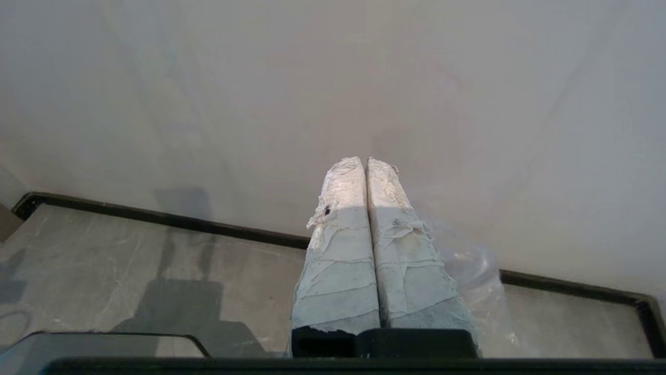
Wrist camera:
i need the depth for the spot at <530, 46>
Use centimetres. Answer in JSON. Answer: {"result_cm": 41.3}
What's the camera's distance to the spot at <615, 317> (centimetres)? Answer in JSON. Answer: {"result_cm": 78.6}
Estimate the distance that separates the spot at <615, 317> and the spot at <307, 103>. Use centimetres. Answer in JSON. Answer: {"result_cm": 87.5}
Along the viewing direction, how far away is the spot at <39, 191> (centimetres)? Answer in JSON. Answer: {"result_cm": 94.7}
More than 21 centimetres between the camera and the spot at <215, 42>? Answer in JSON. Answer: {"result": true}
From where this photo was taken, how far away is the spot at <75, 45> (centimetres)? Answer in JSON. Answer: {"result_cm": 53.5}
